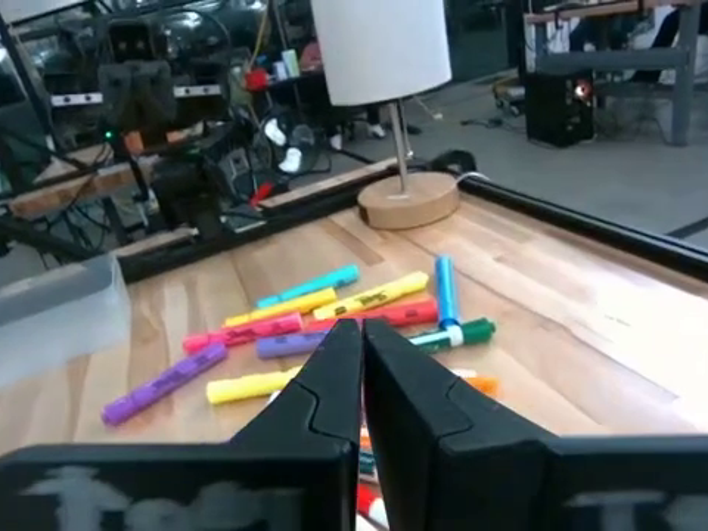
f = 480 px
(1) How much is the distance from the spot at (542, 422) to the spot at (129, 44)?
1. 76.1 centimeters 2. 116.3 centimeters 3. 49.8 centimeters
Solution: 3
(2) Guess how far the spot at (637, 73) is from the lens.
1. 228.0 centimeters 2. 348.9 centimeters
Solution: 2
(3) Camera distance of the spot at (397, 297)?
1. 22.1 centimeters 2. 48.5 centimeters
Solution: 2
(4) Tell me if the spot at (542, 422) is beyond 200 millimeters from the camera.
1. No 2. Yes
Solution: 2
